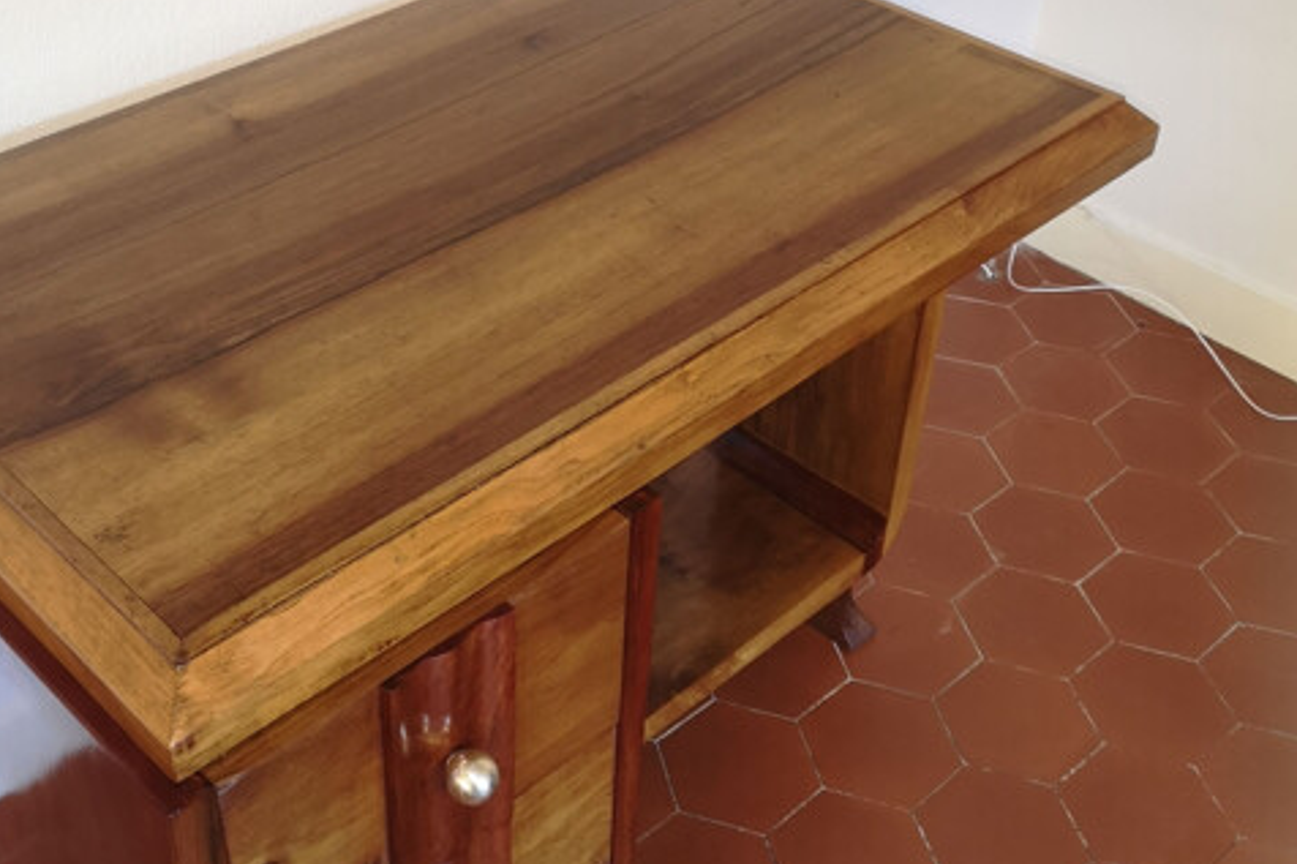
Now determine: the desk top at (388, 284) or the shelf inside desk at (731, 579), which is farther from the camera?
The shelf inside desk
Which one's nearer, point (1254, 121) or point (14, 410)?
Point (14, 410)
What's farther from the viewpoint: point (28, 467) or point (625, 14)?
Point (625, 14)
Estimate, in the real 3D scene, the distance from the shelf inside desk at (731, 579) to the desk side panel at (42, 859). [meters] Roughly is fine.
0.7 m
